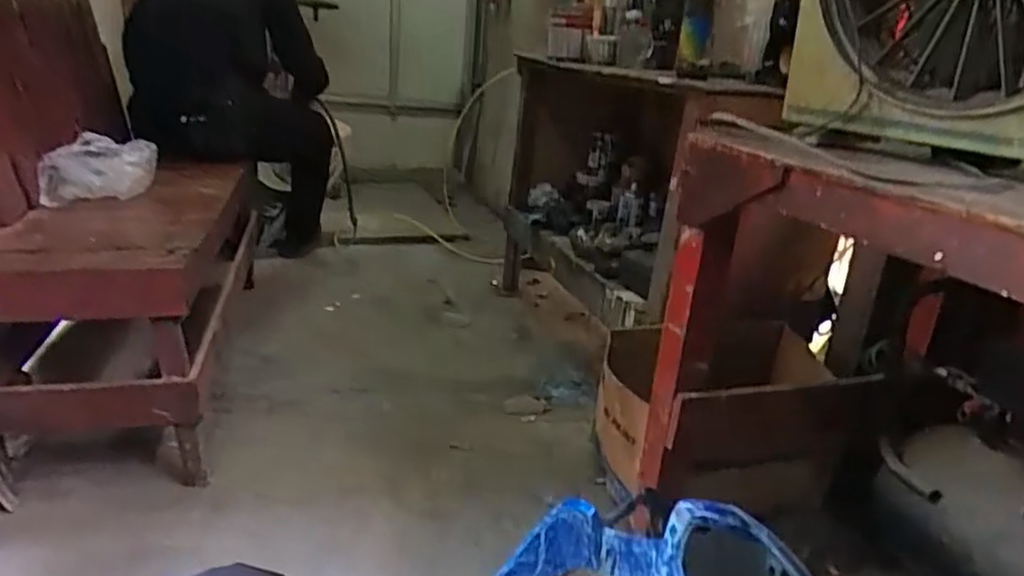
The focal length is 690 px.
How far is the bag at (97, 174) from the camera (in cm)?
133.7
